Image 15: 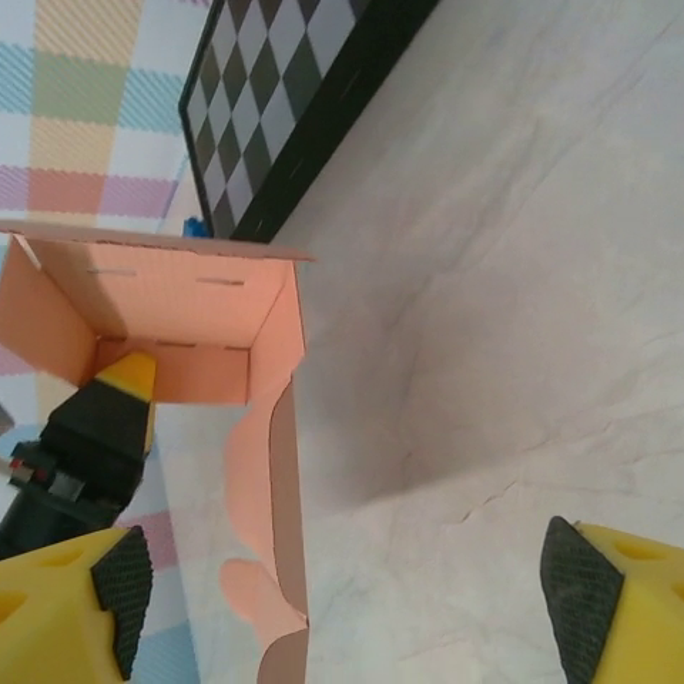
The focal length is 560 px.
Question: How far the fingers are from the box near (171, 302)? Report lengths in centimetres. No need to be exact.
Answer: The gap is 22 centimeters.

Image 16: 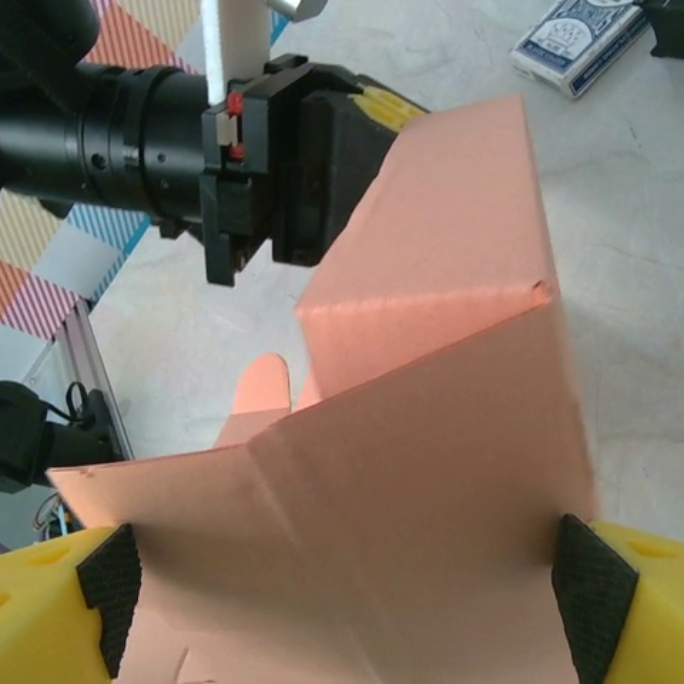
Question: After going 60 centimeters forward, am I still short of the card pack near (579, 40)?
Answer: No

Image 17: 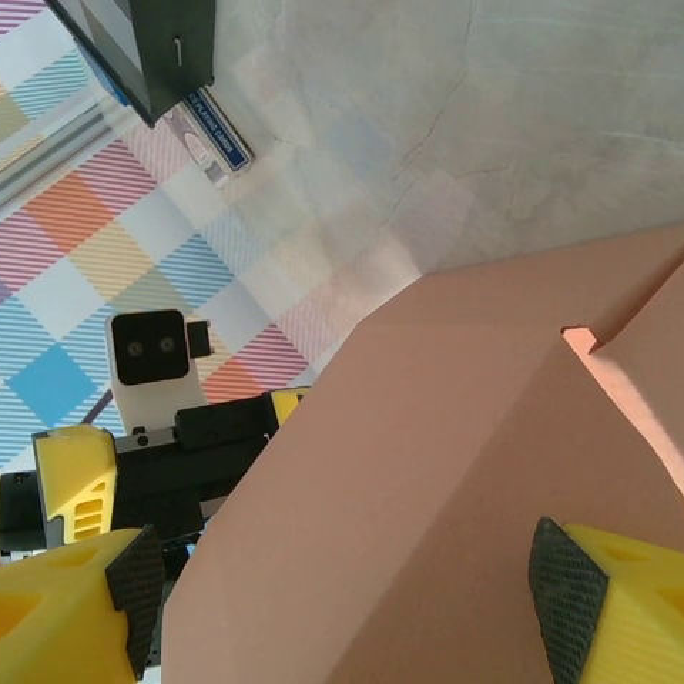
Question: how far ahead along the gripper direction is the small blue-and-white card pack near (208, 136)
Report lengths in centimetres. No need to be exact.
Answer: Around 27 centimeters to go.

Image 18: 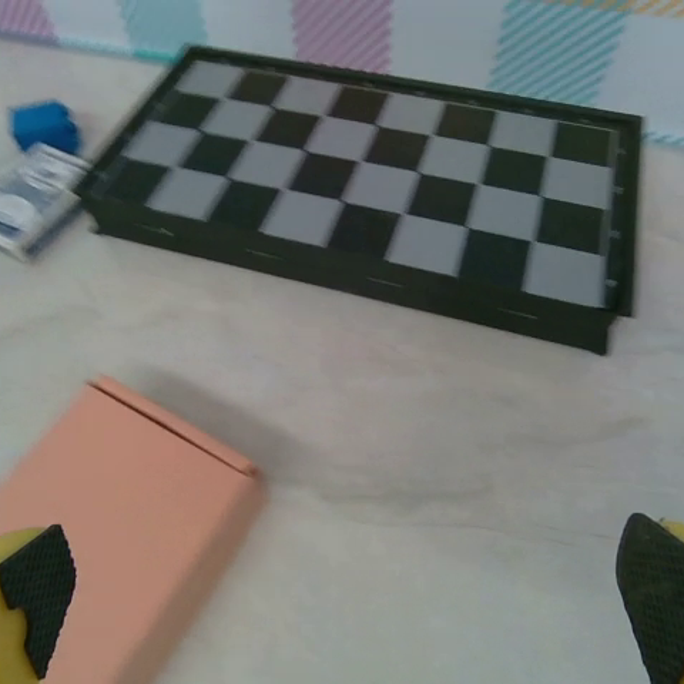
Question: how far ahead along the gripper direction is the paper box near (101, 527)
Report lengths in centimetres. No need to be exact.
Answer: Roughly 12 centimeters ahead of the tips.

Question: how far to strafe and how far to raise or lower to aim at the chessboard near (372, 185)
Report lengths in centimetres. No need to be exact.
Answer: I'd say 2 centimeters right and 0 centimeters up.

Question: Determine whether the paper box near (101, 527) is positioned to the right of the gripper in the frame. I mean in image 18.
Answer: No

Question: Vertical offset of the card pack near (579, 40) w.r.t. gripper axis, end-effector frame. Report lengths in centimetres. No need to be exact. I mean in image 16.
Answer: 9 centimeters up relative to the gripper axis.

